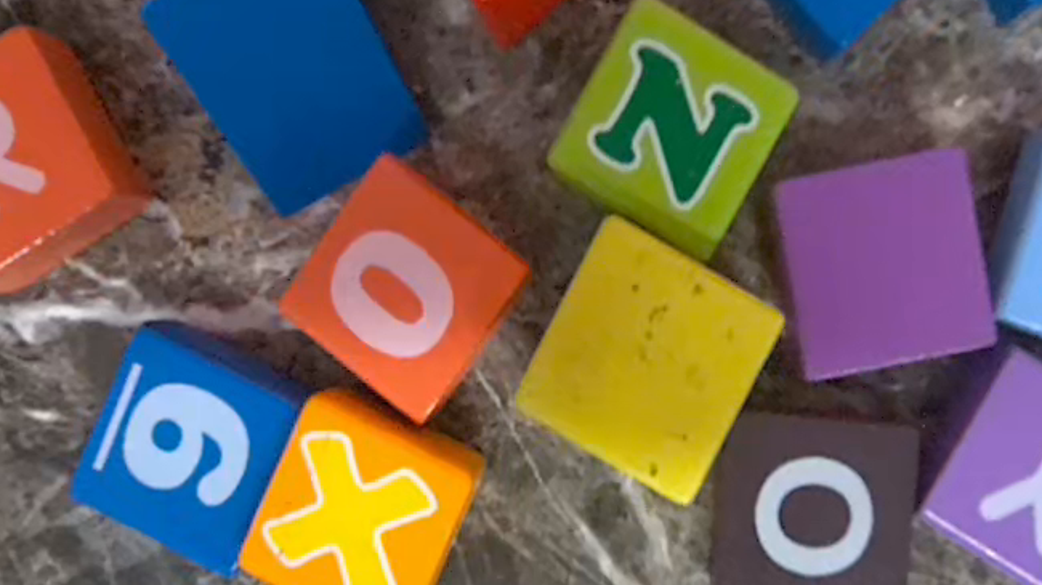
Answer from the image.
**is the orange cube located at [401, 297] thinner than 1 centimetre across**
no

